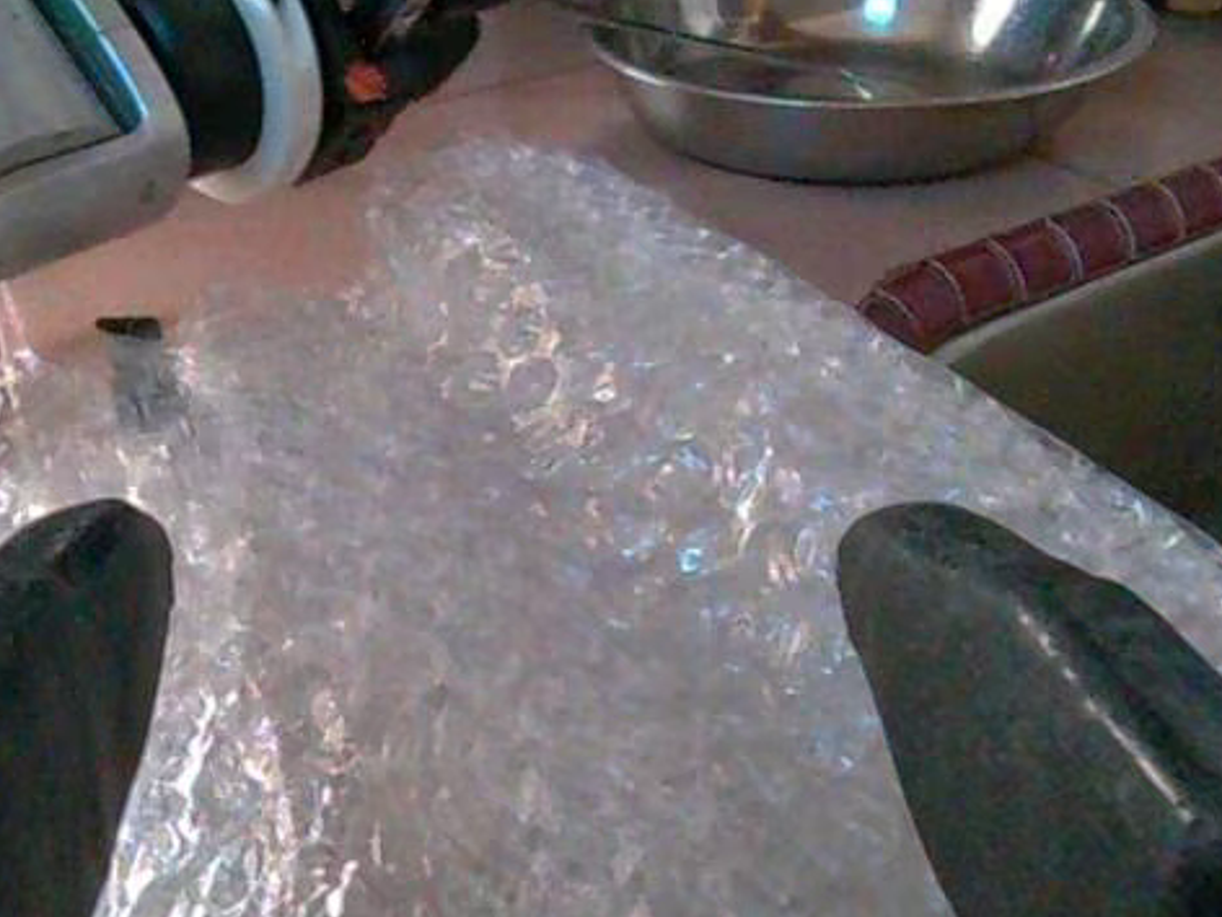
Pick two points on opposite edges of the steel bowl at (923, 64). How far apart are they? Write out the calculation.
Physical size ≈ 14.3 cm
Opposite edges: (607, 64), (1127, 64)
Size in pixels = 1127 - 607 = 520 px
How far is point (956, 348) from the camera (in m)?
0.258
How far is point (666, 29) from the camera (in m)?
0.365
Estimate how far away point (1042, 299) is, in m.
0.264
